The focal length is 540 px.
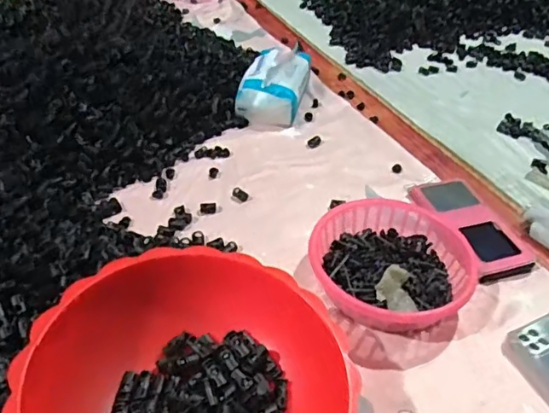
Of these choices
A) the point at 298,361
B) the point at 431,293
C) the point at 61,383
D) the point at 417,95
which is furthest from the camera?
the point at 417,95

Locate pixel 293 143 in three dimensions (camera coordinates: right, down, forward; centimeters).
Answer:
(2.8, -9.1, 78.4)

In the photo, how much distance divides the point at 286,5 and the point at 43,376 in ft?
3.34

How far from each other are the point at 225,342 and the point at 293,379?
6.8cm

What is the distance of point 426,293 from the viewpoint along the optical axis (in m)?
0.56

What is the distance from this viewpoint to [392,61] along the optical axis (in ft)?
3.29

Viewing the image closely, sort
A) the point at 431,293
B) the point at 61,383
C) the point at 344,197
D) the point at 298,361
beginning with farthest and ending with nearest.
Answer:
the point at 344,197
the point at 431,293
the point at 298,361
the point at 61,383

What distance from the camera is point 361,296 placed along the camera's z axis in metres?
0.55

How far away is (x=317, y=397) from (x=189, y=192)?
0.34 meters

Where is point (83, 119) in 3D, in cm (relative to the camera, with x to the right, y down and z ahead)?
(-25.0, -11.5, 70.9)

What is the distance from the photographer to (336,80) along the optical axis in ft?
3.11

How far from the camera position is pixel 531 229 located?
2.148ft

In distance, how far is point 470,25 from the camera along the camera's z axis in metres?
1.15

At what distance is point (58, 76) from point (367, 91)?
0.49 meters

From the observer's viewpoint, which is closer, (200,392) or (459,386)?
(200,392)

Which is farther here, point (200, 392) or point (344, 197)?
point (344, 197)

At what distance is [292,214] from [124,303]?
0.870 feet

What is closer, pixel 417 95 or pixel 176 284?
pixel 176 284

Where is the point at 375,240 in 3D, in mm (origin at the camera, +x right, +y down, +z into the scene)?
(115, 38, 616)

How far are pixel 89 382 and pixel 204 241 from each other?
0.728ft

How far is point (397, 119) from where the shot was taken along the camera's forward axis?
0.86 m

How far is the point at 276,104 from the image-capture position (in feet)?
2.64

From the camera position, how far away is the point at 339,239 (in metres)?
0.61
